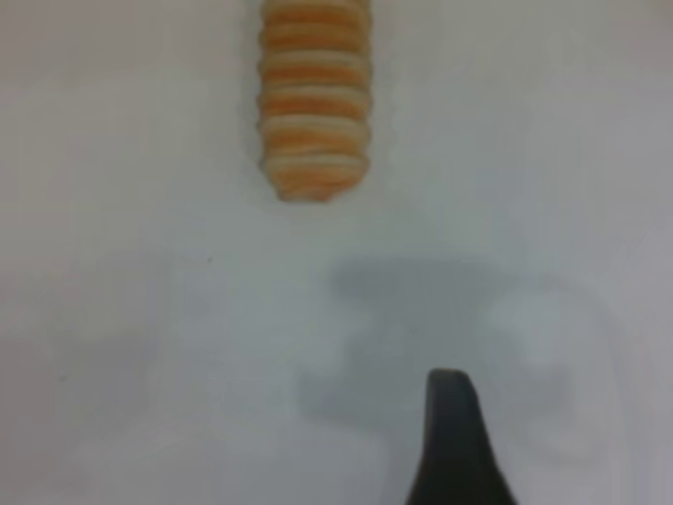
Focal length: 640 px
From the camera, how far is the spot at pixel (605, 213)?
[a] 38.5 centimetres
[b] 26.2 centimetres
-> [a] 38.5 centimetres
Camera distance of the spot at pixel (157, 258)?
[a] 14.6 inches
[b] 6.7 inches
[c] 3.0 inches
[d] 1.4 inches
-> [a] 14.6 inches
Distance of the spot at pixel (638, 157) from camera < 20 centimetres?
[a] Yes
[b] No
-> [b] No
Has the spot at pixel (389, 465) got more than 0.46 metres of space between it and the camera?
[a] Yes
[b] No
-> [b] No
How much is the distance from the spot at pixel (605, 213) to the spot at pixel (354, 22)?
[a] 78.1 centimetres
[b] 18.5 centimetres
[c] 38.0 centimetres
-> [b] 18.5 centimetres
